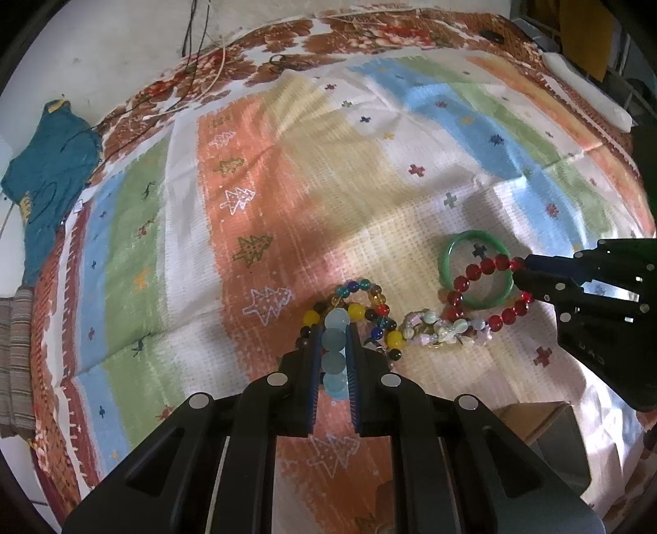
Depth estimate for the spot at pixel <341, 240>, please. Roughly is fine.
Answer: 21cm
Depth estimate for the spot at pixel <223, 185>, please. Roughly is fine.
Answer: 27cm
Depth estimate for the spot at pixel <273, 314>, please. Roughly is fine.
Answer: 20cm
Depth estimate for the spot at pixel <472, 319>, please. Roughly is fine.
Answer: 18cm
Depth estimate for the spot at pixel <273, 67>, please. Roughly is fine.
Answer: 42cm
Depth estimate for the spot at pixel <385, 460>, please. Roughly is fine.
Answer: 15cm
